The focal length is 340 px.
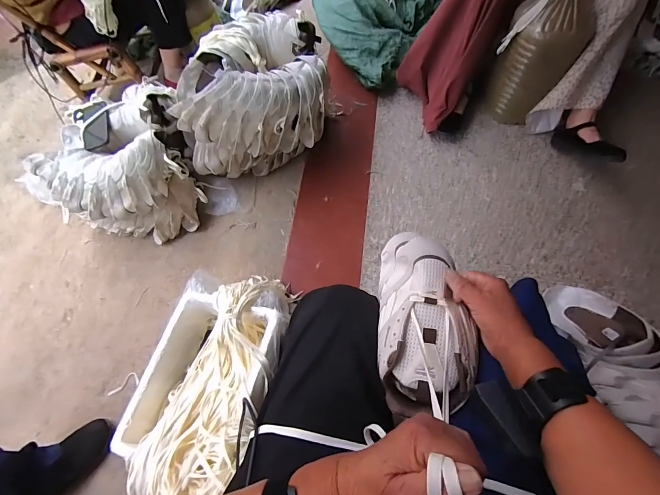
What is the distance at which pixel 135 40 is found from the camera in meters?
1.452

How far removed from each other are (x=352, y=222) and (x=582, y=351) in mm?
631

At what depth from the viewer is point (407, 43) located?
1.203 meters

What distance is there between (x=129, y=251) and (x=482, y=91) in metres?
1.255

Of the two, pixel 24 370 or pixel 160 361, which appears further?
pixel 24 370

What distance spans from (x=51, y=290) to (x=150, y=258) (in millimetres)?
342

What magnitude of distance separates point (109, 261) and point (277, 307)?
2.326 feet

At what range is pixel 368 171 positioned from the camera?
3.555ft

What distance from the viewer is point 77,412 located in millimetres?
869

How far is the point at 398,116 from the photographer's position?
3.885 feet

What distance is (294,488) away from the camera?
257 mm

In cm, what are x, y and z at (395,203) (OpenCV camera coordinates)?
(19.8, -13.0, 102.3)

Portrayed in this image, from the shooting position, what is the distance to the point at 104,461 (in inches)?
31.64

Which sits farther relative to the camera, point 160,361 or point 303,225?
point 303,225

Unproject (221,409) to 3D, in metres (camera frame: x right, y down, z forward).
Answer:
(-0.207, 0.309, 0.640)

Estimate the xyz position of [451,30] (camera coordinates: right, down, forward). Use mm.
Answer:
(359, -639, 1012)

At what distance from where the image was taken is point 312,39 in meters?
0.962

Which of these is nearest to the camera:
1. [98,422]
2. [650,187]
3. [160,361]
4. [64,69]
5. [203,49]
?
[160,361]

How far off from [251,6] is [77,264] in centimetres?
136.8

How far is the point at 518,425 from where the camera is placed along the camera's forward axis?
1.006 feet

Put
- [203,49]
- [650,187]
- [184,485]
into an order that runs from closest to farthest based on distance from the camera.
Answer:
[184,485] → [203,49] → [650,187]

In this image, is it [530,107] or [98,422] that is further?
[530,107]

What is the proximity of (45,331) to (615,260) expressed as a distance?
1.625 metres
